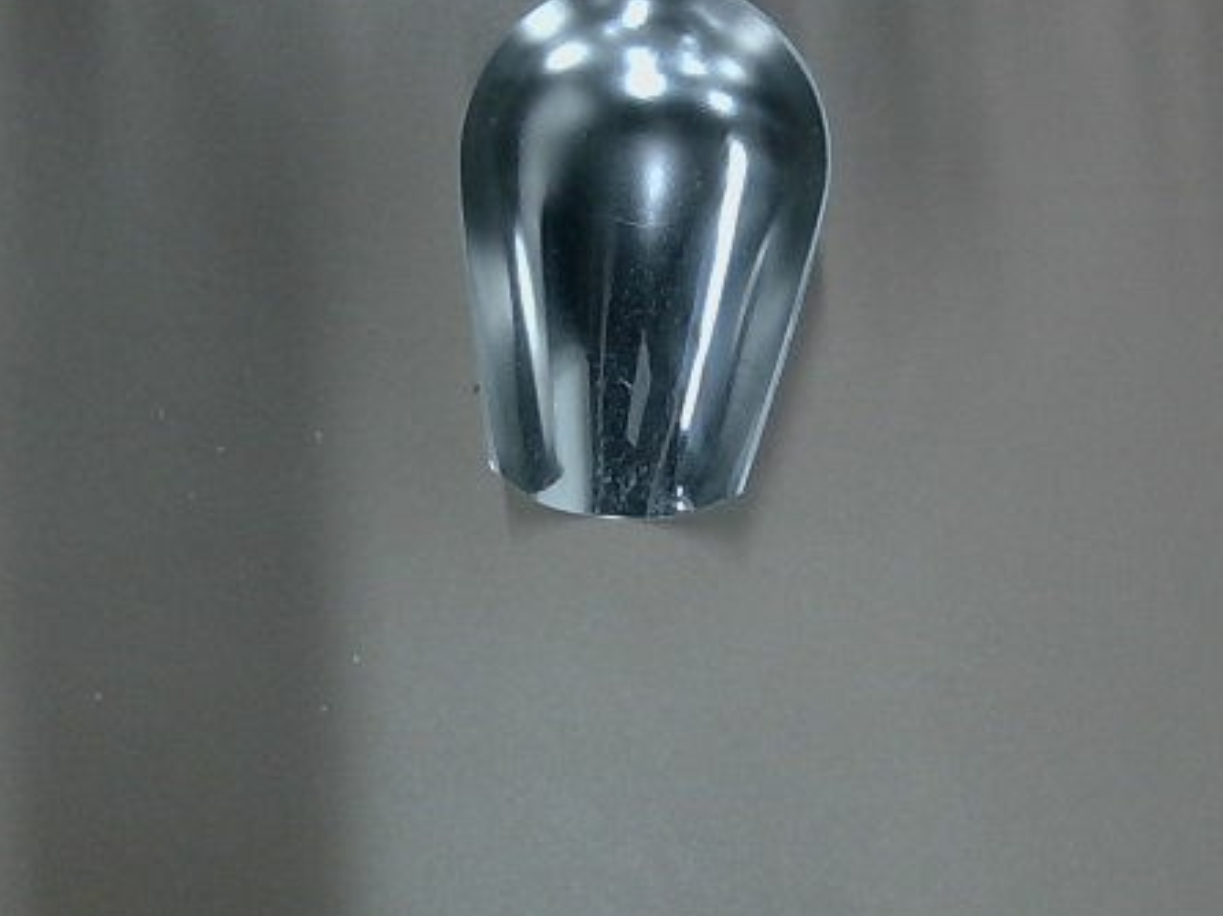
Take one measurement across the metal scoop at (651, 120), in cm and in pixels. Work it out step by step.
Physical size ≈ 9.2 cm
Endpoints: (467, 120), (824, 120)
Apparent size = 824 - 467 = 357 px
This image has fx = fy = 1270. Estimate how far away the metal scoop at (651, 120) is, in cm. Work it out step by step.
Distance from the camera = focal length · physical size / apparent size = 1270 · 9.2 / 357 = 32.7 cm
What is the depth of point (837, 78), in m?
0.373
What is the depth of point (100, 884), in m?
0.348
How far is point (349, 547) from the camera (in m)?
0.357
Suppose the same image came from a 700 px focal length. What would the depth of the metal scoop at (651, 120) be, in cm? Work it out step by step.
Distance from the camera = focal length · physical size / apparent size = 700 · 9.2 / 357 = 18.0 cm
